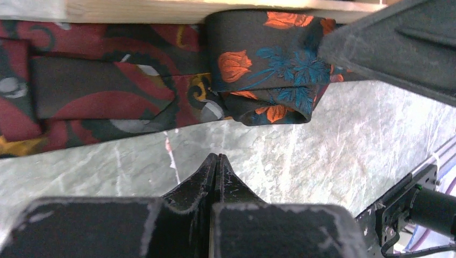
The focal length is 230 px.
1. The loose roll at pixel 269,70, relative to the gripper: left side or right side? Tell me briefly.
It's right for the loose roll at pixel 269,70.
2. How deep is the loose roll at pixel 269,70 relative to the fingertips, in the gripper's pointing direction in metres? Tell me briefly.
Still 0.031m.
